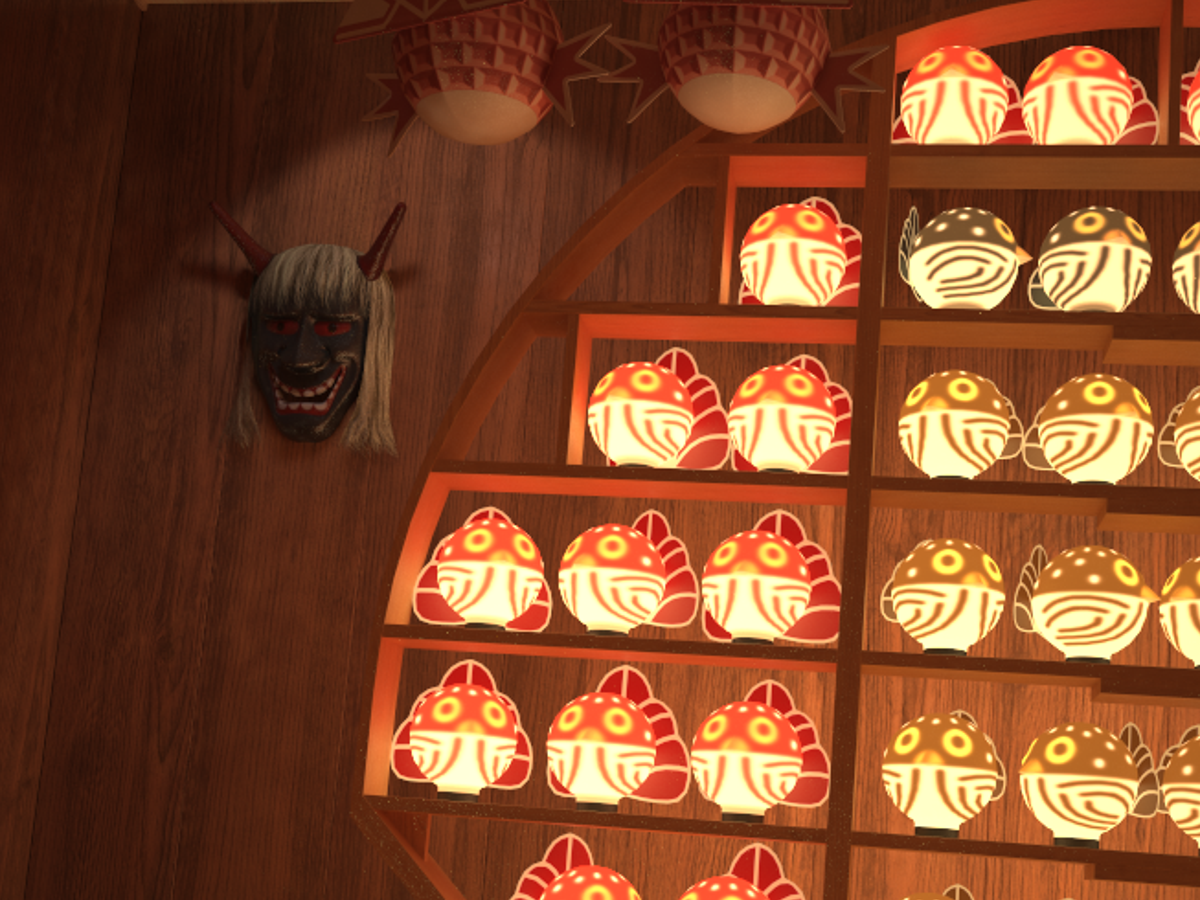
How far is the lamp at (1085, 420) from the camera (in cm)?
203.7
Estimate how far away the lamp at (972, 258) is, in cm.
211.1
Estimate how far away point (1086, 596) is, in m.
1.936
